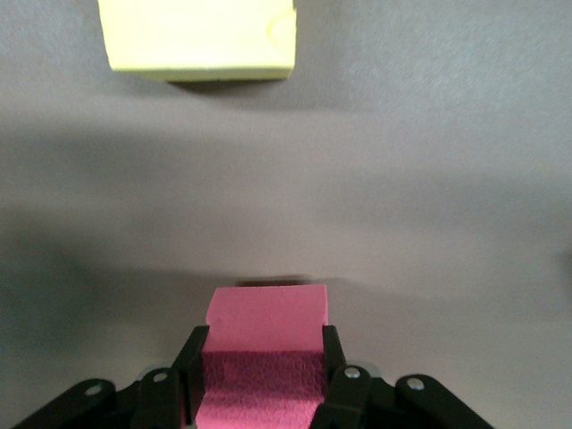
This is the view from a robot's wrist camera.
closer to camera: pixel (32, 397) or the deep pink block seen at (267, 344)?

deep pink block seen at (267, 344)

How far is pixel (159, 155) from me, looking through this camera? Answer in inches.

7.4

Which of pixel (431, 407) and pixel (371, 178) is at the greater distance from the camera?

pixel (371, 178)

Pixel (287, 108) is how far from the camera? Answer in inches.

7.1

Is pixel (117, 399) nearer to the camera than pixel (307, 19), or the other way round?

pixel (117, 399)

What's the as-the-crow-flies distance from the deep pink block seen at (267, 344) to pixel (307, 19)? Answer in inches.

6.0

